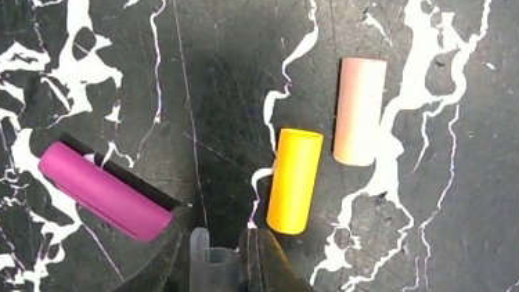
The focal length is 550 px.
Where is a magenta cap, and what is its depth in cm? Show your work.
Position in the image: (79, 179)
Endpoints: (43, 156), (161, 231)
Size in pixels = √((161 - 43)² + (231 - 156)²) = 140 px
True size ≈ 4.1 cm
Distance from the camera = focal length · true size / size in pixels = 550 · 4.1 / 140 = 16.1 cm
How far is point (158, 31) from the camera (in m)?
0.159
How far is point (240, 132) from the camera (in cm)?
16.7
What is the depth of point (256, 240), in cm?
13.2
